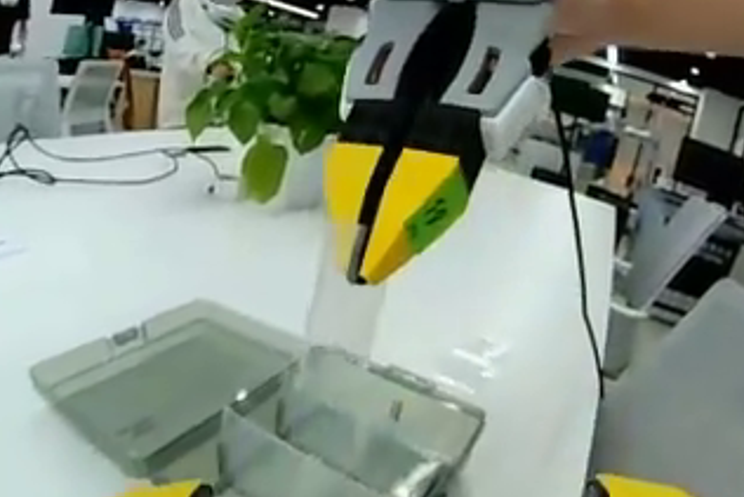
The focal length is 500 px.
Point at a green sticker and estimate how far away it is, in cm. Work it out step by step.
Position in the image: (443, 210)
Edges: (410, 244), (467, 184)
Size in pixels = sqrt((467 - 410)^2 + (244 - 184)^2) = 83 px
Physical size: about 2.8 cm
Depth = focal length * physical size / size in pixels = 500 * 2.8 / 83 = 16.9 cm
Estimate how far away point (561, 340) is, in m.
0.521
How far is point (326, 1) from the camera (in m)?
5.283
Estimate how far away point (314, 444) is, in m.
0.294
